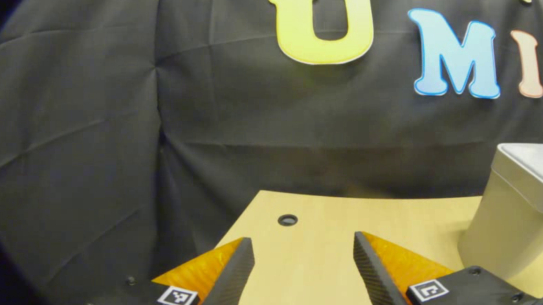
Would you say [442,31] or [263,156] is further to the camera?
[263,156]

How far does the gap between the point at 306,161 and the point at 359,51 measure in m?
0.551

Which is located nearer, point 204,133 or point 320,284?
point 320,284

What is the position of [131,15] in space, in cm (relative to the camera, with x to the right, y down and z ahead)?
(-75.3, -77.2, 74.4)

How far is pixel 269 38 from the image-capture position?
78.9cm

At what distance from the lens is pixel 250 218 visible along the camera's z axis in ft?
2.614

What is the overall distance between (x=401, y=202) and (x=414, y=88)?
50.4cm

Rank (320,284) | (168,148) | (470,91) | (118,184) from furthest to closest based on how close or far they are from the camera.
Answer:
(168,148)
(118,184)
(470,91)
(320,284)

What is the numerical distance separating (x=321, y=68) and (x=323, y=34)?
157 mm

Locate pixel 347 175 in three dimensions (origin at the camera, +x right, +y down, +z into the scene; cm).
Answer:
(31.7, 11.3, 88.3)

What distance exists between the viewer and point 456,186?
0.713 metres

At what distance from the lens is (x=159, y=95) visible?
1086 millimetres

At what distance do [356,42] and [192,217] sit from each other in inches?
56.81

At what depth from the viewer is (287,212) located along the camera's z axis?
2.652 feet

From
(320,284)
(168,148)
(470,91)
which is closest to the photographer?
(320,284)

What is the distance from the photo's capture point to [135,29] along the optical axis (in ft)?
2.670

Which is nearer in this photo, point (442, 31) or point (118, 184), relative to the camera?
point (442, 31)

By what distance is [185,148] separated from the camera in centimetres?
115.2

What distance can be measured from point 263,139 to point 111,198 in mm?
838

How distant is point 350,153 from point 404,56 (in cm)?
48.8

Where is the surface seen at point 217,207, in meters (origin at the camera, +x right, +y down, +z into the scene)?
(-0.318, 0.362, 1.227)

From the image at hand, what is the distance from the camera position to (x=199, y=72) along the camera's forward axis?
3.121ft

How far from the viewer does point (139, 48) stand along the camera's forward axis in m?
0.890
